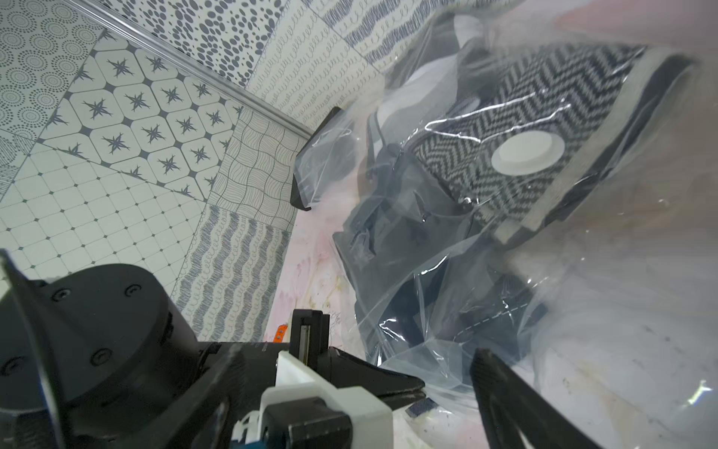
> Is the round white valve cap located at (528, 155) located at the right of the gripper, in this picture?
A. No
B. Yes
B.
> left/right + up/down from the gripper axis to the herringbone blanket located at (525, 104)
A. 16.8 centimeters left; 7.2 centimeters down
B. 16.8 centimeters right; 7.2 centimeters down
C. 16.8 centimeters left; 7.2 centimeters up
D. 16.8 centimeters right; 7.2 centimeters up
D.
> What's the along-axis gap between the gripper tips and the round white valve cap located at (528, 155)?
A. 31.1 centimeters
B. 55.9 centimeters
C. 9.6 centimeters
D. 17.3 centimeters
D.
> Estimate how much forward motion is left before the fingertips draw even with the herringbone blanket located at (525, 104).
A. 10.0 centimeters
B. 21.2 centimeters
B.
